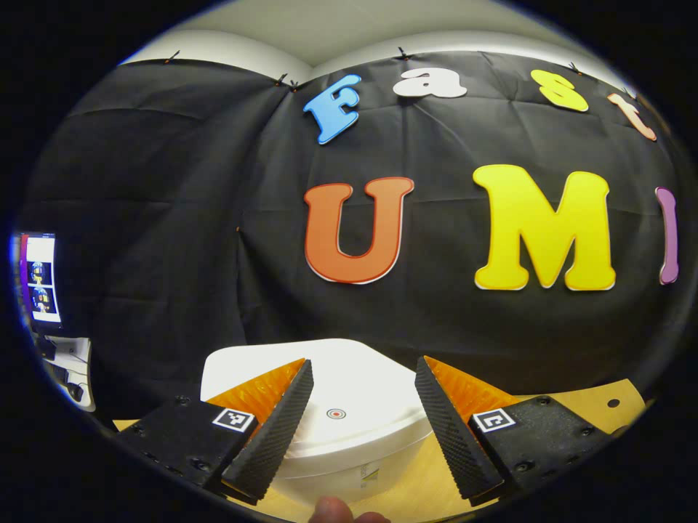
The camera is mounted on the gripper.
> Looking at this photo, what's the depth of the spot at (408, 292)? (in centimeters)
Approx. 49.8 cm
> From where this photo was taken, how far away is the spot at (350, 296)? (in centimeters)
Approx. 56.7 cm
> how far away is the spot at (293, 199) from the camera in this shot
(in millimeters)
Approx. 668 mm
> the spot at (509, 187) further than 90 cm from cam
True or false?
False
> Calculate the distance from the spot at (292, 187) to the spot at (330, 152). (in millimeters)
Approx. 168 mm
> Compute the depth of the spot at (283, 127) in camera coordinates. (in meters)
Approx. 0.718 m
